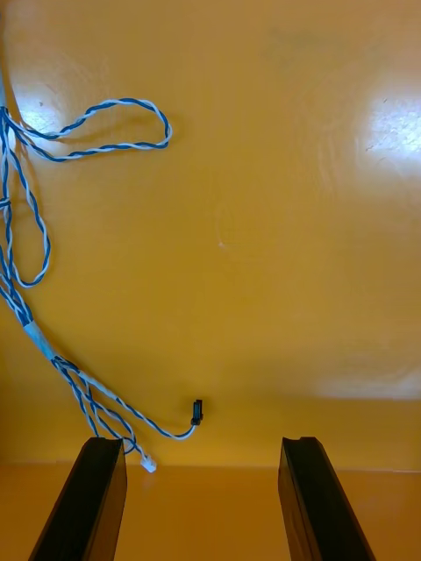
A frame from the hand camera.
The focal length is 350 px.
**At what distance from the camera does point (264, 89) appear, in mm? Roughly is fine.**
137 mm

**What's the distance from my viewpoint to point (391, 415), in mm? Roughly is fine.**
181 mm

**Am I right that point (234, 128) is closer to the camera than point (161, 463), or not? (yes/no)**
yes

**Let me know the depth of point (210, 555). I need it in mm. Roughly is fine.**
149 mm

**Give me the range from the camera to point (385, 111). I need it in mm. Roughly is fine.**
139 mm

